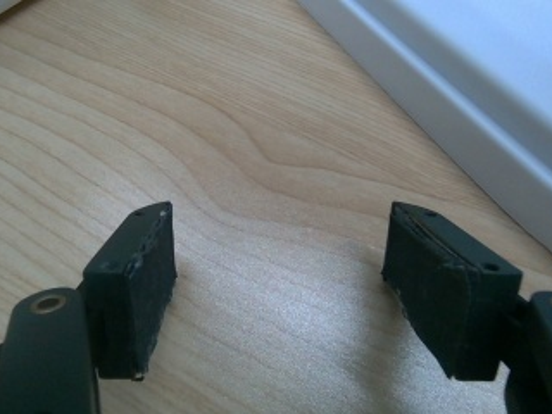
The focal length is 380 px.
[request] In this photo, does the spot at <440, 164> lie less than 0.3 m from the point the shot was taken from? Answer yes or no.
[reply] yes
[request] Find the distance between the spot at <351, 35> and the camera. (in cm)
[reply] I'd estimate 15.7 cm.
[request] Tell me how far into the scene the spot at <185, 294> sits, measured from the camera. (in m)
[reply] Maybe 0.107 m.
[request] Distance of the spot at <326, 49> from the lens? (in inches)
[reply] The spot at <326, 49> sits about 6.5 in away.
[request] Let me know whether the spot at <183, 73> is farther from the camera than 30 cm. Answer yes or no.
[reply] no
